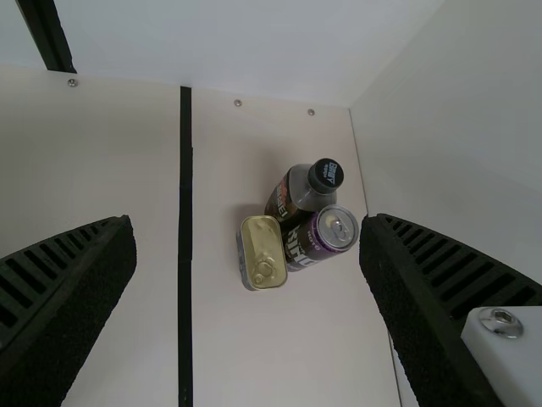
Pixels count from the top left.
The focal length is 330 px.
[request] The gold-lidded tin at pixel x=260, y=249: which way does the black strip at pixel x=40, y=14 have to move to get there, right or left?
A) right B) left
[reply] A)
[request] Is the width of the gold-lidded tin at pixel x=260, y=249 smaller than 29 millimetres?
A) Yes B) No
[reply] B)
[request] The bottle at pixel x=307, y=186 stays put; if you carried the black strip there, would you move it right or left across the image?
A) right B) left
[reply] A)
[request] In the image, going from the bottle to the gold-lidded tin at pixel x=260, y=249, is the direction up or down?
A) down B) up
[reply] A)
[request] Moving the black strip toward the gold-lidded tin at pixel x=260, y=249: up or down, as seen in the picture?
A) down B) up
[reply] A)
